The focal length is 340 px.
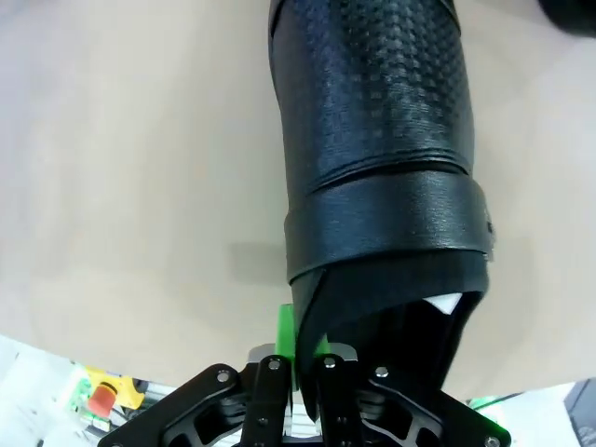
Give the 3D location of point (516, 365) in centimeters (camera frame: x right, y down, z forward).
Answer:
(19.1, 11.7, 23.5)

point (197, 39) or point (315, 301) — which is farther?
point (197, 39)

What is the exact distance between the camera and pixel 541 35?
13.3 centimetres

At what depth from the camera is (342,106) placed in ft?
0.32

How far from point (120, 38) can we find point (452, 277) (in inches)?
7.73

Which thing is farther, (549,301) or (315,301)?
(549,301)

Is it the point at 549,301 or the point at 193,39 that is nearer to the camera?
the point at 193,39

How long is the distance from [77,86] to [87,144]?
38 millimetres

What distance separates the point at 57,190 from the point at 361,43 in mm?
211

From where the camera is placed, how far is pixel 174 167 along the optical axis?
0.18m

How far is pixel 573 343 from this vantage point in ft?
0.74

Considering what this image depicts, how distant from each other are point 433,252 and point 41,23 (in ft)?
0.83

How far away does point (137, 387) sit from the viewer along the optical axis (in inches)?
16.95

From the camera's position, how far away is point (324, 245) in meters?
0.09

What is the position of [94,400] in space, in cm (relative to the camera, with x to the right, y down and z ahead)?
(-28.4, 23.9, 37.3)

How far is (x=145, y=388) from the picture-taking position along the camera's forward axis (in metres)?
0.46

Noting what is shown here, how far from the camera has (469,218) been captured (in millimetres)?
86
